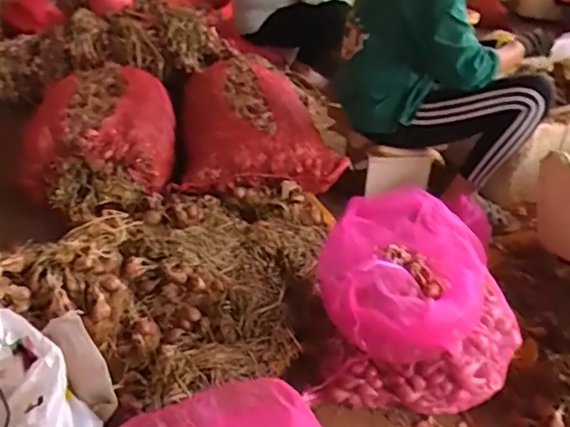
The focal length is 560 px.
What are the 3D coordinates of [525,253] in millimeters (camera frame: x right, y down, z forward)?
(638, 107, 1501)

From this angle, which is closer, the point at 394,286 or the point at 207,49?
the point at 394,286

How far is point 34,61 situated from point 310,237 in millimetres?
995

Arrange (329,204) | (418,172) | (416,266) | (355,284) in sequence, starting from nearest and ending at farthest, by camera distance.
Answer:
(355,284) < (416,266) < (418,172) < (329,204)

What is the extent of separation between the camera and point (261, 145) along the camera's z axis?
149.7 centimetres

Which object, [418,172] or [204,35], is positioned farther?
[204,35]

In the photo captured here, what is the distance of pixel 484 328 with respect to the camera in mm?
989

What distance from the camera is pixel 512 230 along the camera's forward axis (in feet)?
5.256

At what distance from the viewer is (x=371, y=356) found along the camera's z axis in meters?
1.026

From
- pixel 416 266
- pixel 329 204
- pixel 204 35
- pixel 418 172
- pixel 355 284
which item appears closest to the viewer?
pixel 355 284

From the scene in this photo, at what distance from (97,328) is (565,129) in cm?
137.9

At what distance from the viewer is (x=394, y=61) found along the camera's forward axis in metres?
1.535

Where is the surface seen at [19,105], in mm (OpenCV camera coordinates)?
(-837, -341, 1781)

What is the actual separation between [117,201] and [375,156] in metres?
0.721

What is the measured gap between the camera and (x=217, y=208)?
1380 millimetres

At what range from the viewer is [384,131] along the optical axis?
152.8 centimetres

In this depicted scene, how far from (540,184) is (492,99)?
0.259m

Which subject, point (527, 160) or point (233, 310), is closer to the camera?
point (233, 310)

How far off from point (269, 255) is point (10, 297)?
516 millimetres

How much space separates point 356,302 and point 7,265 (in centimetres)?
63.0

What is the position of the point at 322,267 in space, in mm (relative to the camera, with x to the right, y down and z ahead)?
(79, 113, 1181)

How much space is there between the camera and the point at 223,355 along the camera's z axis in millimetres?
972

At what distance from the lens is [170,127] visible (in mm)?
1572
